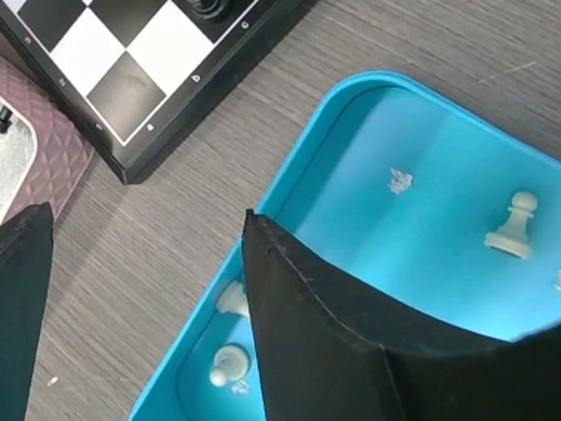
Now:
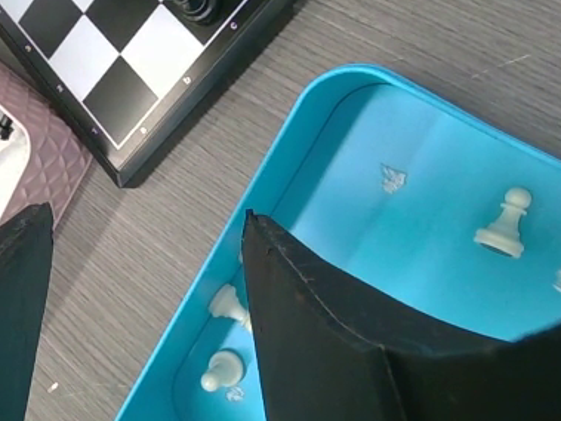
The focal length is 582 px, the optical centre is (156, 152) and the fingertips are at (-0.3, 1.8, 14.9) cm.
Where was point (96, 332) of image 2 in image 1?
[98, 326]
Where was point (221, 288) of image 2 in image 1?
[230, 284]
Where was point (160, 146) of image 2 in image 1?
[167, 143]
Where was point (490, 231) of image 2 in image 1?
[499, 234]
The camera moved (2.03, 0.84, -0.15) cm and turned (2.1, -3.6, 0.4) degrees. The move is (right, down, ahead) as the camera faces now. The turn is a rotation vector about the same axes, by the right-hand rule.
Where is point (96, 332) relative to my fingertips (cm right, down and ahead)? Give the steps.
Same point in image 1: (98, 326)
Lens distortion: small
Without the rotation = (98, 326) rotated by (-2.1, 3.6, -0.4) degrees = (136, 349)
Disparity in x = 136 - 96 = 40 px
Pixels from centre = 136 - 156 = -20 px
Depth = (focal length * move right - pixels from centre * move ahead) / disparity = (582 * 2.03 - (-20) * (-0.15)) / 40 = (1181.46 - 3) / 40 = 1178.46 / 40 = 29.5 cm
Right of the camera = (x - centre x) * depth / focal length = (96 - 156) * 29.5 / 582 = -3.0 cm
Down from the camera = (y - centre y) * depth / focal length = (332 - 152) * 29.5 / 582 = 9.1 cm
Offset = (right, down, depth) - fingertips = (-3.0, 9.1, 29.5) - (-0.3, 1.8, 14.9) = (-2.7, 7.3, 14.6) cm
Between the fingers? no
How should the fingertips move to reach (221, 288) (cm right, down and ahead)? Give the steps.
Same point in image 1: (230, 284)
Lens distortion: small
Without the rotation = (230, 284) rotated by (-2.1, 3.6, -0.4) degrees = (269, 307)
Disparity in x = 269 - 221 = 48 px
Pixels from centre = 269 - 156 = 113 px
Depth = (focal length * move right - pixels from centre * move ahead) / disparity = (582 * 2.03 - 113 * (-0.15)) / 48 = (1181.46 - (-16.95)) / 48 = 1198.41 / 48 = 25.0 cm
Right of the camera = (x - centre x) * depth / focal length = (221 - 156) * 25.0 / 582 = 2.8 cm
Down from the camera = (y - centre y) * depth / focal length = (288 - 152) * 25.0 / 582 = 5.8 cm
Offset = (right, down, depth) - fingertips = (2.8, 5.8, 25.0) - (-0.3, 1.8, 14.9) = (3.1, 4.0, 10.1) cm
Between the fingers? no
